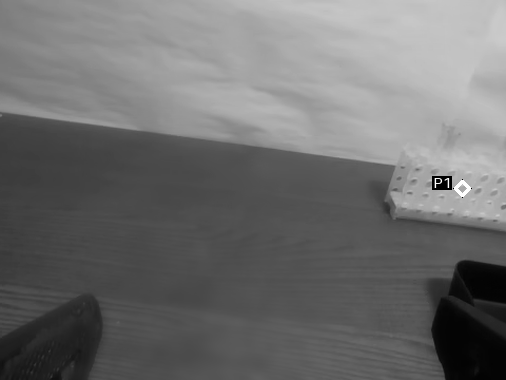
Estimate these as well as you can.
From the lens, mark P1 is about 44.6 centimeters away.
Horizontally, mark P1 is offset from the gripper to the right.
